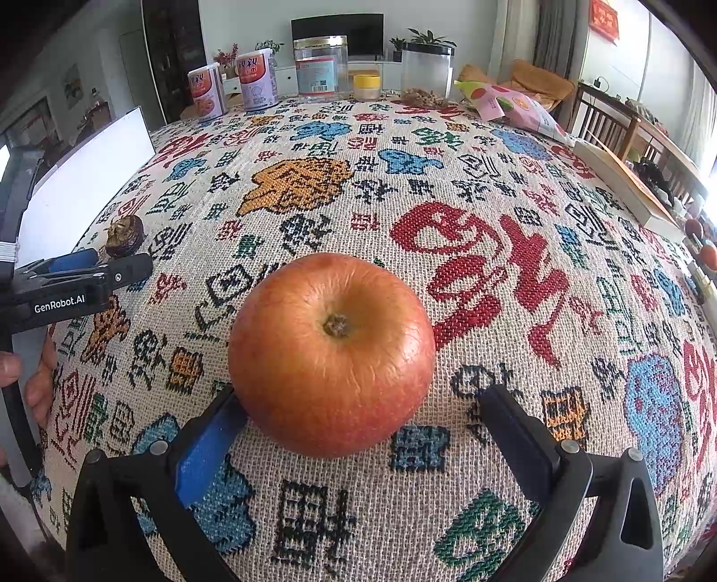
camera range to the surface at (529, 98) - 12.6 in
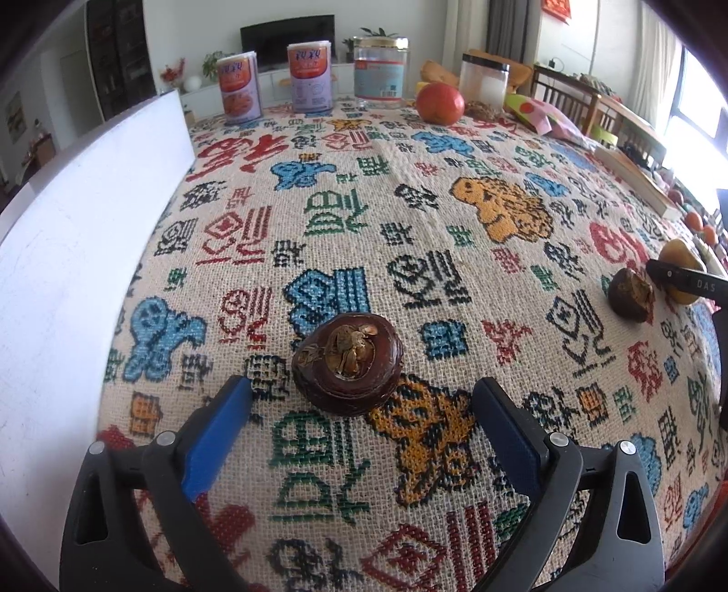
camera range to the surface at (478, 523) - 3.1 in
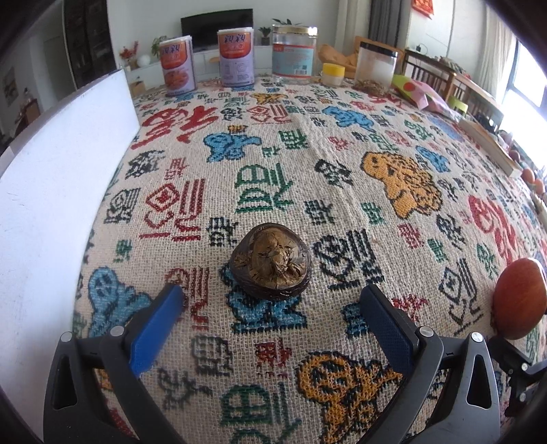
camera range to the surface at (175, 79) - 11.6 in
